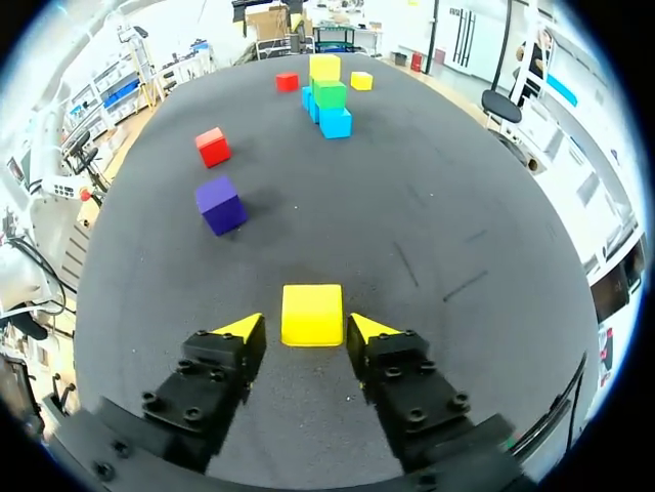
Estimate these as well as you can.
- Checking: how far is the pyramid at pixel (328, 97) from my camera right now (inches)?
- 7.8 inches.
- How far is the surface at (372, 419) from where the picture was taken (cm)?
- 9.3 centimeters.
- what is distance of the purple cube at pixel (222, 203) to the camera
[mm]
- 144 millimeters.
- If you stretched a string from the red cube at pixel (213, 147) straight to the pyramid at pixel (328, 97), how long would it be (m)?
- 0.133 meters.
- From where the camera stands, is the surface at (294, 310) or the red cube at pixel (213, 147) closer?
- The surface at (294, 310).
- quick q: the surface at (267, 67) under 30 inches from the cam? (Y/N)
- Y.
